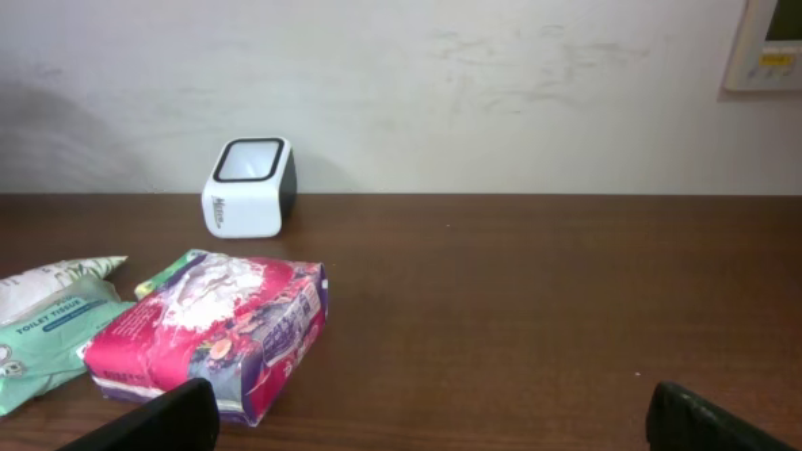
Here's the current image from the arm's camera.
The packet @ [61, 323], left of the hand or right of it?
left

fingertips to the packet @ [61, 323], forward component along the tool axis only? Answer in centimetres. Leave out the unit.
19.7

